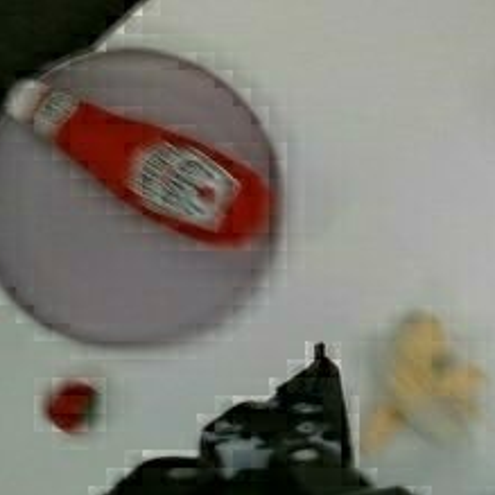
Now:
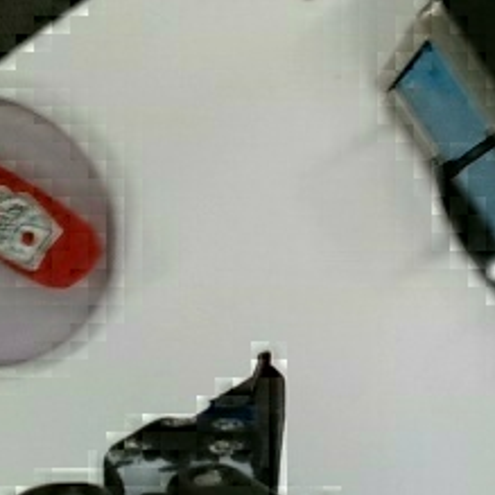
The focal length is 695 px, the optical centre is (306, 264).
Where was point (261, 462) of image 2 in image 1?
on the gripper
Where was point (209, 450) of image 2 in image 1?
on the gripper
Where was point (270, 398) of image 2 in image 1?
on the gripper
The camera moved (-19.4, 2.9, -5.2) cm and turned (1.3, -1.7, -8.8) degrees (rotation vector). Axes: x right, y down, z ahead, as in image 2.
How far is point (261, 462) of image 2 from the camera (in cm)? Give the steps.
In image 1: it moves with the camera, so can't triangulate
Depth ≈ 11.4 cm
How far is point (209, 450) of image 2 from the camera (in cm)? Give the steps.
In image 1: it moves with the camera, so can't triangulate
Depth ≈ 12.0 cm
